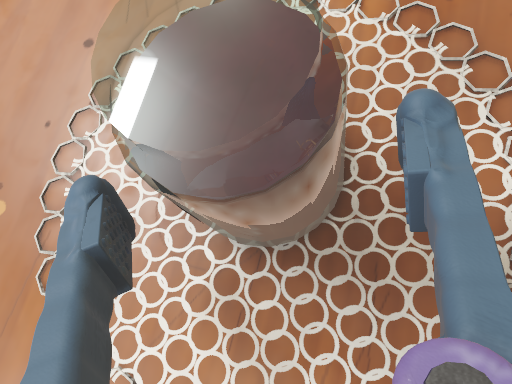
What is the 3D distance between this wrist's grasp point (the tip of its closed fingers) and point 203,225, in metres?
0.060

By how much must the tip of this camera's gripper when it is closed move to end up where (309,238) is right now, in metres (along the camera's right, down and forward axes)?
(0.026, 0.031, 0.036)

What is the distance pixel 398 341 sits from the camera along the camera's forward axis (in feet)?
0.495

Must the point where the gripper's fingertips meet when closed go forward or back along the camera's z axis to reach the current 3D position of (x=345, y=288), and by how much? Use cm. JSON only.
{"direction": "forward", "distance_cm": 2.6}

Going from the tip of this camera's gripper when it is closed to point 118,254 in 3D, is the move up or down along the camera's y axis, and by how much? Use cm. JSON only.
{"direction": "down", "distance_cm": 2.9}

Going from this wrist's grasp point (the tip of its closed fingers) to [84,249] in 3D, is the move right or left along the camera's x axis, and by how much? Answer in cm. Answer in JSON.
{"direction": "left", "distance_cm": 4.7}

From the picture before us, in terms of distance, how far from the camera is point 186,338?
0.549 feet

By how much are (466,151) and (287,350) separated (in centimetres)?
10.9

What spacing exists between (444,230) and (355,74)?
134 mm

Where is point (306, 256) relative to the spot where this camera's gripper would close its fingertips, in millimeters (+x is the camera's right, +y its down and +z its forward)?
(24, 38, 32)

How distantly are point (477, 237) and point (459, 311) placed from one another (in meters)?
0.018

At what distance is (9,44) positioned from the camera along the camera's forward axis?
0.833 feet

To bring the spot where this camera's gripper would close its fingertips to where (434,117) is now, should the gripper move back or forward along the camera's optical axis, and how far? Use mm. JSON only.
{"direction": "back", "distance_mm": 28}

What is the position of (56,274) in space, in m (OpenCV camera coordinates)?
(-0.054, 0.022, 0.101)

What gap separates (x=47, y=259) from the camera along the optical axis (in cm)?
19.5

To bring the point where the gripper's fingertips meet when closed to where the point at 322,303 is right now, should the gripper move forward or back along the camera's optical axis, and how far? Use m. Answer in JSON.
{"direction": "forward", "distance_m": 0.024}

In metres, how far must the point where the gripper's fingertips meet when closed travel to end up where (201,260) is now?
0.065

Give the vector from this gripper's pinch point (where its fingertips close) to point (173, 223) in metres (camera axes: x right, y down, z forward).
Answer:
(-0.040, 0.025, 0.050)

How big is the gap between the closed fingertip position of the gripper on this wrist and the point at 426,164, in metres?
0.061

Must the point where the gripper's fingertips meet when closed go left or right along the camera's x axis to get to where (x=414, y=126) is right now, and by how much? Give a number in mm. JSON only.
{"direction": "right", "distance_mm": 47}
